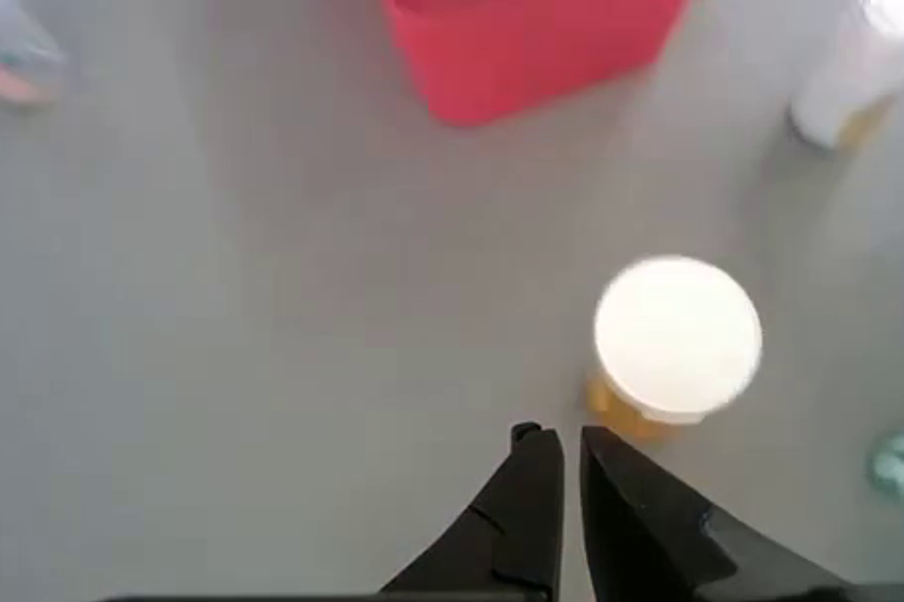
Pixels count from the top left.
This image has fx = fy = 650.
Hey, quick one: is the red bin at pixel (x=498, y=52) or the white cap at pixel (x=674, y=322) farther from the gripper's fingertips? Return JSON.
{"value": "red bin"}

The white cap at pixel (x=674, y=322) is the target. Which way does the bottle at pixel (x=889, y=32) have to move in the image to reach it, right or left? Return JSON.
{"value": "left"}

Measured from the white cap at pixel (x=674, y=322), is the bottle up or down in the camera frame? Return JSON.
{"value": "up"}

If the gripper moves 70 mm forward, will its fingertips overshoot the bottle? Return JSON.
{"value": false}

